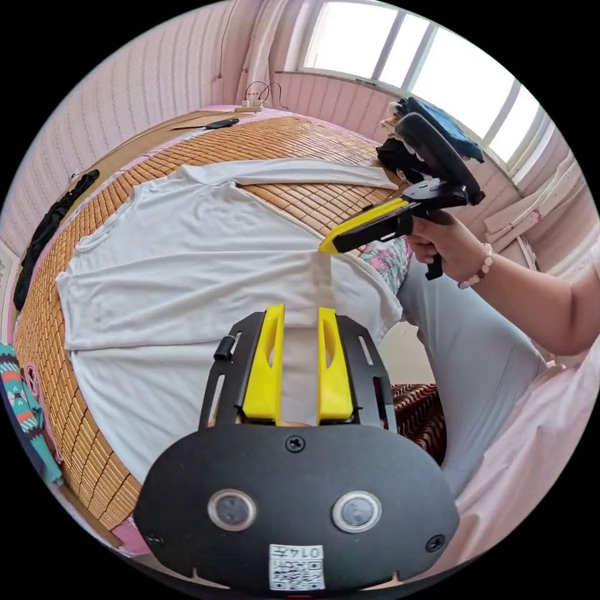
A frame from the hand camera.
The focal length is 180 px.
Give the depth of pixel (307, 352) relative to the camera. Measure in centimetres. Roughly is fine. Roughly 20cm from the viewpoint.
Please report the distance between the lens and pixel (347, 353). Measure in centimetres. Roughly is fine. It's roughly 8cm from the lens.
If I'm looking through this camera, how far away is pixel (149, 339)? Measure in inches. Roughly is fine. Its depth is about 6in.
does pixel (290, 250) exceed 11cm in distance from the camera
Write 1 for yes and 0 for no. 1
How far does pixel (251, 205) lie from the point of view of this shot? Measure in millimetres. Around 262mm.
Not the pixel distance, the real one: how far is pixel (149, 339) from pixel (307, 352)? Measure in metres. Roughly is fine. Straight line: 0.19m.
